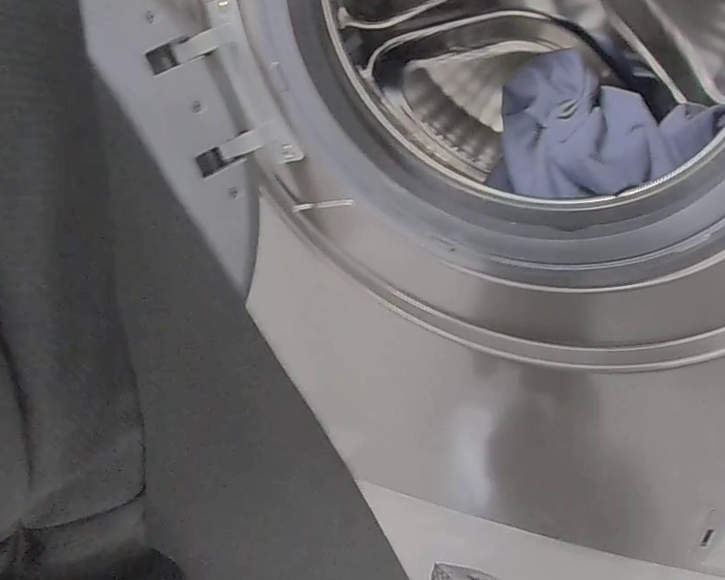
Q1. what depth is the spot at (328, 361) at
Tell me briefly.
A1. The distance between the lens and the spot at (328, 361) is 45.4 centimeters.

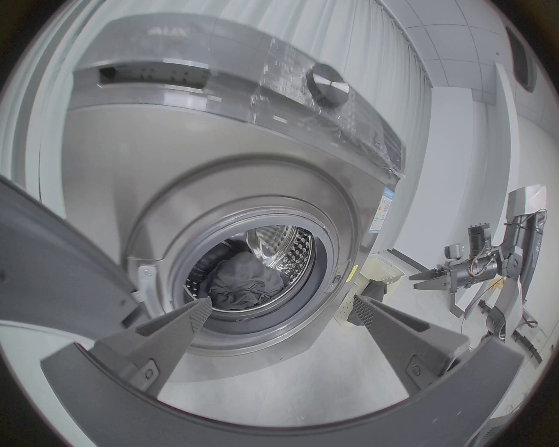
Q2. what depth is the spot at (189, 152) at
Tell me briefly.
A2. The distance between the lens and the spot at (189, 152) is 12.4 centimeters.

